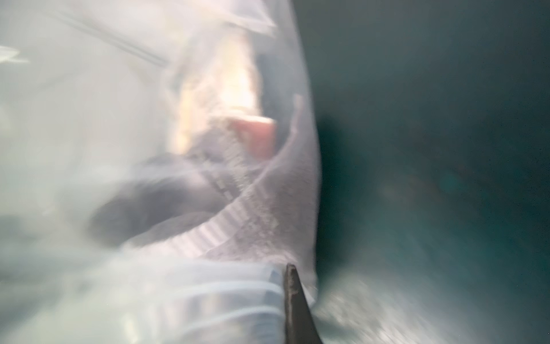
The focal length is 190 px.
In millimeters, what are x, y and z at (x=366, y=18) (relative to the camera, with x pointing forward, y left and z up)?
(197, -93, 146)

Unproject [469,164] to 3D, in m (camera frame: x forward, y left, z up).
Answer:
(0.127, -0.127, 0.003)

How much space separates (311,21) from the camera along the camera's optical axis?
24.6 centimetres

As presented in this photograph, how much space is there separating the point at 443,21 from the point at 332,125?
0.11 meters

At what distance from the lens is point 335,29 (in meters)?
0.22

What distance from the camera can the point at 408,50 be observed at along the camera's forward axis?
0.17 metres

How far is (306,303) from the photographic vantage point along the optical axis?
2.74 inches

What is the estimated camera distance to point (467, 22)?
14.3cm

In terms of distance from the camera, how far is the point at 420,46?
0.16 meters

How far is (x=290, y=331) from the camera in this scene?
0.208 ft

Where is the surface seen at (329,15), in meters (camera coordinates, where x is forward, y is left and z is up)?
(0.229, -0.064, 0.172)

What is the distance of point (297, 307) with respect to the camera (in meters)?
0.07

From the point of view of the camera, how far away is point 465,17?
14.4 centimetres
